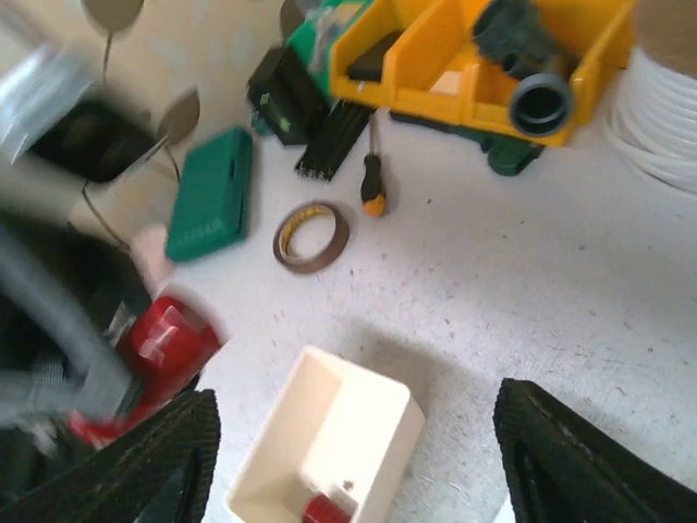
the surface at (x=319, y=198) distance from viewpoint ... 57.3 cm
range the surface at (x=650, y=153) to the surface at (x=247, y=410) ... 45.9 cm
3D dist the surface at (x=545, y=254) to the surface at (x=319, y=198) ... 29.4 cm
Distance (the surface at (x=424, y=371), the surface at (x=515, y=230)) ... 16.8 cm
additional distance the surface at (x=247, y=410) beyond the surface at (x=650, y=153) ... 8.1 cm
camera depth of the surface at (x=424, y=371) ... 39.0 cm
